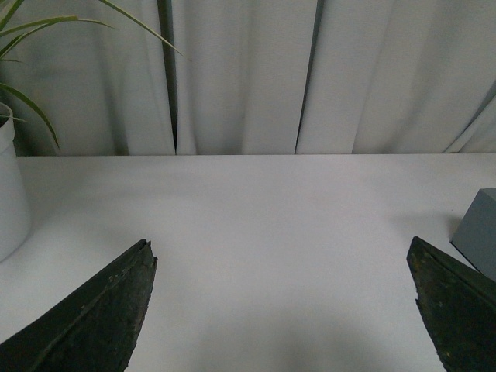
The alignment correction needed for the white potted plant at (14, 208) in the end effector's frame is 26 cm left and 11 cm down.
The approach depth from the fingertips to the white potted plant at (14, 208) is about 19 cm.
